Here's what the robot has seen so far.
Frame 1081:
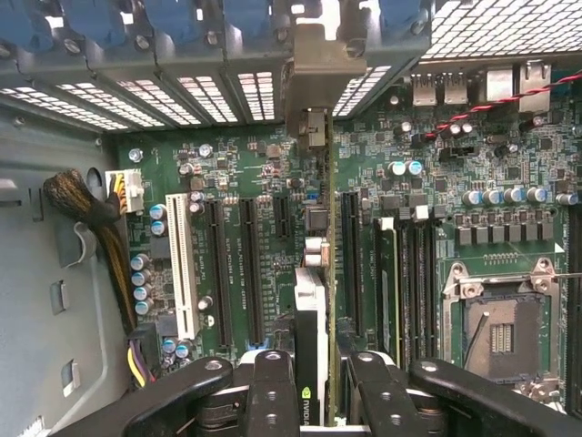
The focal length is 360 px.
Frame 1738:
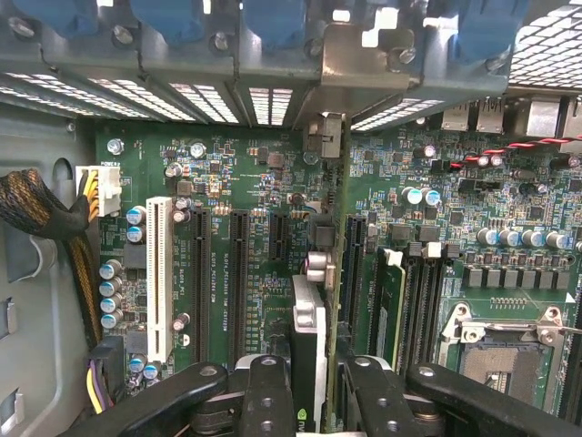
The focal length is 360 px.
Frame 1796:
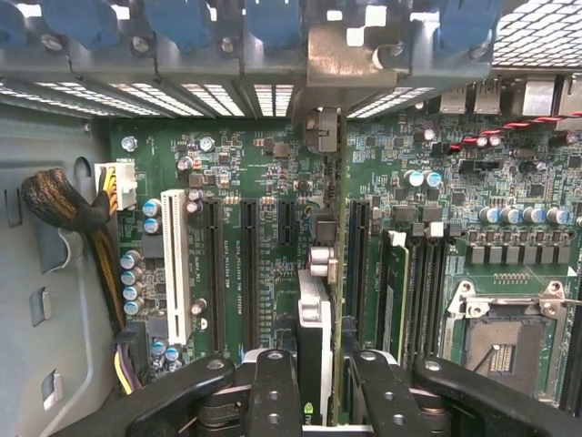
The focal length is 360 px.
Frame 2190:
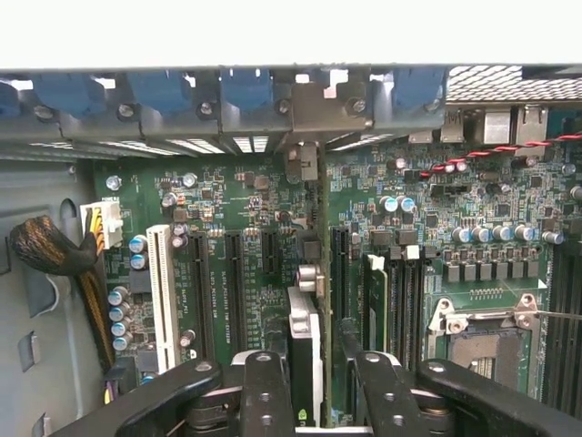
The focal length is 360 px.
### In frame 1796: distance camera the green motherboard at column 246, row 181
20.0 cm

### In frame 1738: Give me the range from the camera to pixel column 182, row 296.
19.7 cm

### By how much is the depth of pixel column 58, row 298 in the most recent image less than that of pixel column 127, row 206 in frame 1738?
3.2 cm

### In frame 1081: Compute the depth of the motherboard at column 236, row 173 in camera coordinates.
21.7 cm

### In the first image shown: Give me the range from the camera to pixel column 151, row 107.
15.7 cm

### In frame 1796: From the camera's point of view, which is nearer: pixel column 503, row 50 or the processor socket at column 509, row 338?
Pixel column 503, row 50

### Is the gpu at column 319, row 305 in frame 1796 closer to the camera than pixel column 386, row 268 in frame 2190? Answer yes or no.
Yes

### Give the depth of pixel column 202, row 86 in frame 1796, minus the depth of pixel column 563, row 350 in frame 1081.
-12.8 cm

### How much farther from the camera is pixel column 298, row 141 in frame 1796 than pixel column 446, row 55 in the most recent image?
13.9 cm

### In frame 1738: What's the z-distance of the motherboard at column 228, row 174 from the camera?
18.9 cm

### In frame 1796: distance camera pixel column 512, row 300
21.2 cm

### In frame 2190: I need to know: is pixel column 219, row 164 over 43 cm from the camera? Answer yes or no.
No

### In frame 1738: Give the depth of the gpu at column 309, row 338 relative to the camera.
12.2 cm

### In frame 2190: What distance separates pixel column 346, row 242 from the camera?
20.7 cm

